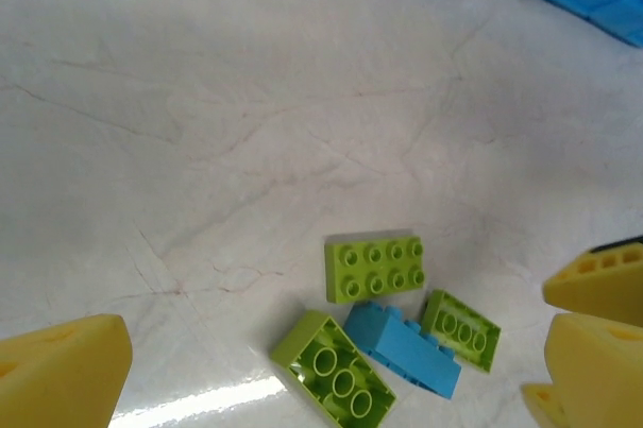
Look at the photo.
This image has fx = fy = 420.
Operator: Check whether the end effector's approach axis comes within 5 centimetres of the outermost green brick at (x=374, y=268). Reply YES or NO.
Robot: NO
Operator: Check whether the end effector's approach axis comes within 4.8 centimetres of the lime green brick at (x=320, y=360). Reply YES or NO.
Robot: NO
Operator: Check whether the end effector's approach axis comes within 5 centimetres of the blue lego at (x=393, y=341). Reply YES or NO.
Robot: NO
Operator: tcp to the blue lego at (x=393, y=341) along the approach axis, how far
[centimeters] Roughly is fine. Write numbers in words.
Robot: eight centimetres
Operator: Would the gripper still be short of the outermost green brick at (x=374, y=268) after advancing 6.1 centimetres in the direction it points? Reply YES or NO.
Robot: YES
